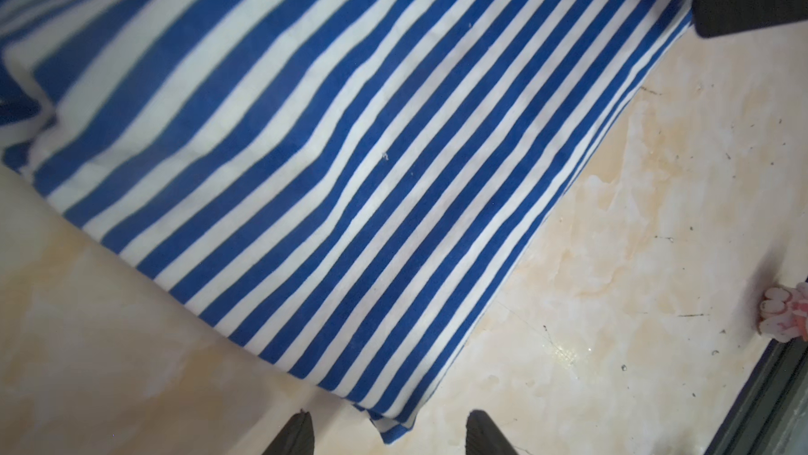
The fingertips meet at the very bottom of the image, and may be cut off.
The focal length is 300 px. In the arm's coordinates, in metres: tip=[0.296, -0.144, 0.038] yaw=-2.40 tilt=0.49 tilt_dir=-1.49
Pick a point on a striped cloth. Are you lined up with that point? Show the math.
Striped cloth: pixel (323, 161)
Going straight down, the gripper lands at: (366, 398)
Offset right in the image ≈ -0.016 m
Offset up in the image ≈ 0.079 m
Image right, in the arm's axes = (cos(yaw), sin(yaw)) = (cos(-2.40), sin(-2.40)) = (-0.737, -0.675)
Image up, in the arm's axes = (-sin(yaw), cos(yaw)) = (0.675, -0.737)
Move = offset right × image right + offset up × image up = -0.016 × (-0.737, -0.675) + 0.079 × (0.675, -0.737) = (0.065, -0.047) m
New position = tip + move = (0.296, -0.144) + (0.065, -0.047) = (0.361, -0.191) m
Distance to move = √(0.065² + (-0.047)²) = 0.080 m
Lined up (within 0.02 m)? 0.080 ≥ 0.02, so no
